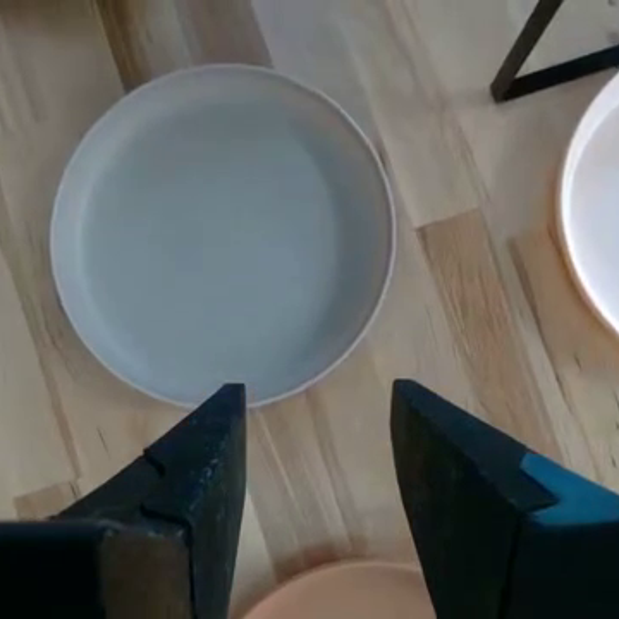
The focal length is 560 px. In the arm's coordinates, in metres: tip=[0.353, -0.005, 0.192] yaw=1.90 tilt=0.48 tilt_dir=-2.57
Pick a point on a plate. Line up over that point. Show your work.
Plate: pixel (226, 215)
Going straight down, the gripper lands at: (333, 385)
Offset right in the picture ~ -0.059 m
Offset up in the picture ~ 0.095 m
Picture right, in the arm's axes = (cos(yaw), sin(yaw)) = (cos(1.90), sin(1.90)) = (-0.323, 0.946)
Picture up, in the arm's axes = (-sin(yaw), cos(yaw)) = (-0.946, -0.323)
Move = offset right * picture right + offset up * picture up = -0.059 * (-0.323, 0.946) + 0.095 * (-0.946, -0.323) = (-0.071, -0.086) m
Goal = tip + move = (0.353, -0.005) + (-0.071, -0.086) = (0.282, -0.091) m
Length of the move = sqrt((-0.071)**2 + (-0.086)**2) = 0.112 m
Lined up already (within 0.02 m)? 0.112 >= 0.02, so no
